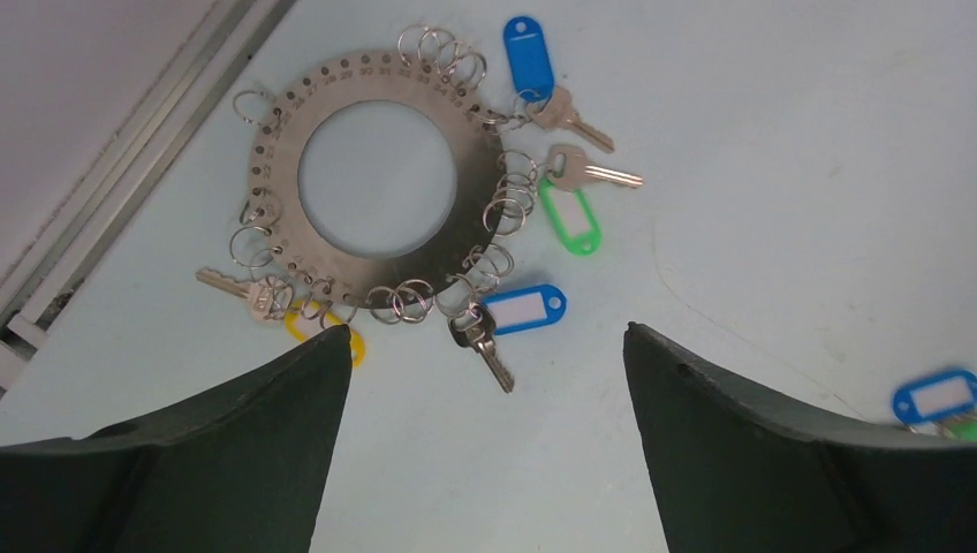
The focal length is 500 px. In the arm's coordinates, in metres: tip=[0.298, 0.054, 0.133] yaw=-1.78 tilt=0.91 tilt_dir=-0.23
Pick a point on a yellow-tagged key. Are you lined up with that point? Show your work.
Yellow-tagged key: pixel (296, 322)
Going straight down, the gripper lands at: (483, 321)
Offset right in the image ≈ -0.101 m
Offset up in the image ≈ 0.000 m
Image right, in the arm's axes = (cos(yaw), sin(yaw)) = (cos(-1.78), sin(-1.78)) = (-0.208, -0.978)
Image up, in the arm's axes = (-sin(yaw), cos(yaw)) = (0.978, -0.208)
Move = offset right × image right + offset up × image up = -0.101 × (-0.208, -0.978) + 0.000 × (0.978, -0.208) = (0.021, 0.099) m
Target = tip + move = (0.298, 0.054) + (0.021, 0.099) = (0.319, 0.153) m
Distance to move = √(0.021² + 0.099²) = 0.101 m
Lined up (within 0.02 m)? 0.101 ≥ 0.02, so no
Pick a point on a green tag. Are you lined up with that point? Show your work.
Green tag: pixel (568, 207)
Going straight down, the gripper lands at: (483, 321)
Offset right in the image ≈ 0.046 m
Offset up in the image ≈ 0.061 m
Image right, in the arm's axes = (cos(yaw), sin(yaw)) = (cos(-1.78), sin(-1.78)) = (-0.208, -0.978)
Image up, in the arm's axes = (-sin(yaw), cos(yaw)) = (0.978, -0.208)
Move = offset right × image right + offset up × image up = 0.046 × (-0.208, -0.978) + 0.061 × (0.978, -0.208) = (0.050, -0.058) m
Target = tip + move = (0.298, 0.054) + (0.050, -0.058) = (0.348, -0.004) m
Distance to move = √(0.050² + (-0.058)²) = 0.077 m
Lined up (within 0.02 m)? 0.077 ≥ 0.02, so no
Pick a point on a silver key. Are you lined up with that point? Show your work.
Silver key: pixel (558, 115)
Going straight down, the gripper lands at: (483, 321)
Offset right in the image ≈ 0.042 m
Offset up in the image ≈ 0.112 m
Image right, in the arm's axes = (cos(yaw), sin(yaw)) = (cos(-1.78), sin(-1.78)) = (-0.208, -0.978)
Image up, in the arm's axes = (-sin(yaw), cos(yaw)) = (0.978, -0.208)
Move = offset right × image right + offset up × image up = 0.042 × (-0.208, -0.978) + 0.112 × (0.978, -0.208) = (0.101, -0.064) m
Target = tip + move = (0.298, 0.054) + (0.101, -0.064) = (0.399, -0.010) m
Distance to move = √(0.101² + (-0.064)²) = 0.120 m
Lined up (within 0.02 m)? 0.120 ≥ 0.02, so no
